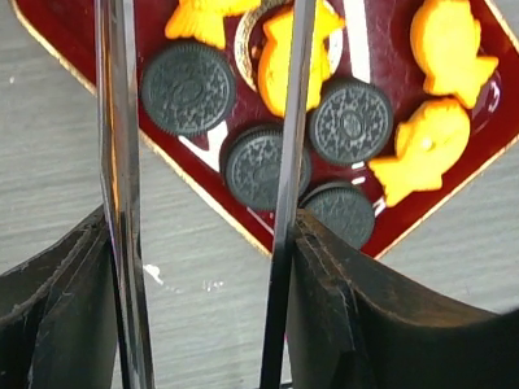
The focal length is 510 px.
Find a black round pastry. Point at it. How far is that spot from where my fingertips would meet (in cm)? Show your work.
Where the fingertips would meet: at (205, 215), depth ≈ 14.9 cm
Black round pastry: at (187, 84), depth ≈ 24.1 cm
Forward = object depth - fingertip depth = 24.1 - 14.9 = 9.2 cm
Right of the fingertips ≈ -1.0 cm
Down from the fingertips ≈ -5.0 cm
Total distance = √(forward² + right² + down²) = √(9.2² + (-1.0)² + (-5.0)²) = 10.5 cm
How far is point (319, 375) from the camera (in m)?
0.10
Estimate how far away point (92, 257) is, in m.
0.10
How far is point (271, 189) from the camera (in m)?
0.26
